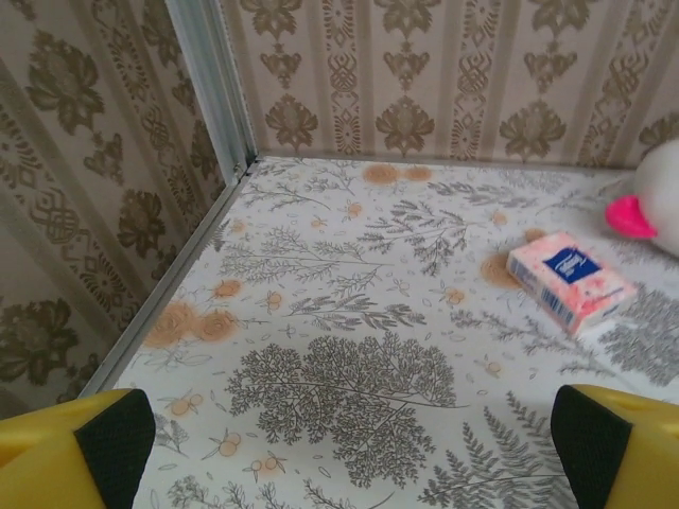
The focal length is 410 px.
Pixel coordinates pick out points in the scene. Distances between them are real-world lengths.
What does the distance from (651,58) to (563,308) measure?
0.892 ft

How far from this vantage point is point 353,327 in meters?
0.32

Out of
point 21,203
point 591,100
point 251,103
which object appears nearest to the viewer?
point 21,203

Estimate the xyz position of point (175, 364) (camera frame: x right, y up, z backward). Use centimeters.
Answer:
(-12.5, -8.1, -30.7)

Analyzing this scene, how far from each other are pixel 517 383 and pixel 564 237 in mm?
129

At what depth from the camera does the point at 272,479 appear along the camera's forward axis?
0.799ft

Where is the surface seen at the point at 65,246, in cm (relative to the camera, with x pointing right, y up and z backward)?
(-22.0, 0.7, -32.4)

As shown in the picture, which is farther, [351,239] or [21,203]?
[351,239]

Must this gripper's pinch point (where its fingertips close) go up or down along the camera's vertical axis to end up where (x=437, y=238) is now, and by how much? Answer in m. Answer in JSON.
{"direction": "up", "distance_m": 0.050}

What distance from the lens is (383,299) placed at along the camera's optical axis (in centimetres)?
33.4

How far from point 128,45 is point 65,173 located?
13.7 centimetres

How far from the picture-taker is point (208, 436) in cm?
26.5

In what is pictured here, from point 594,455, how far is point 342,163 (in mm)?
432

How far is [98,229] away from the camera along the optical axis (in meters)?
0.35

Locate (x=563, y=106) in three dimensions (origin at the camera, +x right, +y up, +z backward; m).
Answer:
(0.231, 0.156, -0.429)

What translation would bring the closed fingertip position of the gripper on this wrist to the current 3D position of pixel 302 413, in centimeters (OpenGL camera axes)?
(-2.8, -7.0, -17.8)

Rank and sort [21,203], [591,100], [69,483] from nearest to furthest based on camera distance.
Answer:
1. [69,483]
2. [21,203]
3. [591,100]

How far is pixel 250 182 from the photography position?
470mm

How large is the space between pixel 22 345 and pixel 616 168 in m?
0.59

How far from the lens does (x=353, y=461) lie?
0.25 metres

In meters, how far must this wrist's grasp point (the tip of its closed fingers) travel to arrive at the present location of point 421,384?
0.20

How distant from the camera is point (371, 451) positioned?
25.0 cm

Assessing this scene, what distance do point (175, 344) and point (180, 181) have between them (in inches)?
8.46

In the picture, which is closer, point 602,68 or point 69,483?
point 69,483

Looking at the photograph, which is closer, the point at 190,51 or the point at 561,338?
the point at 561,338

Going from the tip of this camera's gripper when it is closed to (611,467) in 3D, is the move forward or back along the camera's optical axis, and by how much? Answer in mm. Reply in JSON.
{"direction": "back", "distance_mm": 20}

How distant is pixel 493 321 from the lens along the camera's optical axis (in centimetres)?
30.9
